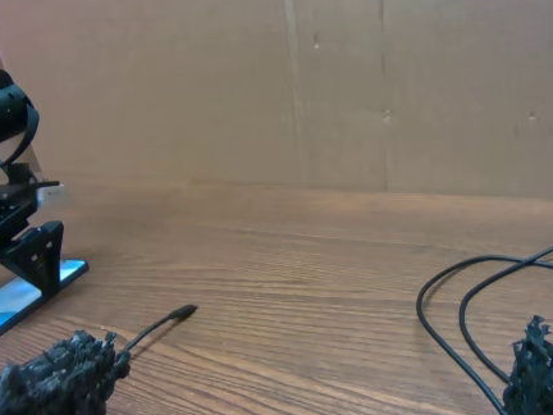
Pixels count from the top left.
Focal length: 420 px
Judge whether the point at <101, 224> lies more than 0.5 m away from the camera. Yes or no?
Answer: yes
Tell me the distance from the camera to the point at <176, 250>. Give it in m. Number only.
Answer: 0.567
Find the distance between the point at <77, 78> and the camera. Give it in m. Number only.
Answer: 0.850
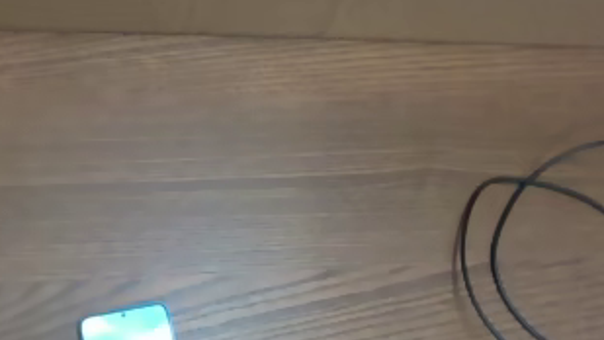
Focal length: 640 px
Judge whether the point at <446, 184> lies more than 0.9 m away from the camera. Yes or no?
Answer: no
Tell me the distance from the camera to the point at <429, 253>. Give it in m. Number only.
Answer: 0.640
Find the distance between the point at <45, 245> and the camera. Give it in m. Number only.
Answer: 0.523
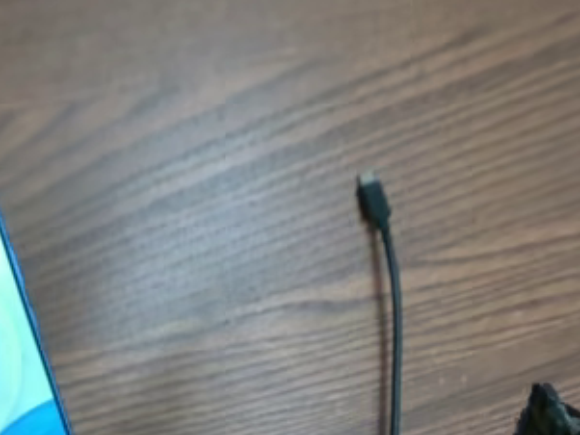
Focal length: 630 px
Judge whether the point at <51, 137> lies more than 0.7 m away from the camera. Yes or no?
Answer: no
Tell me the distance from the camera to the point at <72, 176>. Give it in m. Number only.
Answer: 0.302
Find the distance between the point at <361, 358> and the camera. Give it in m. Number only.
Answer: 0.329
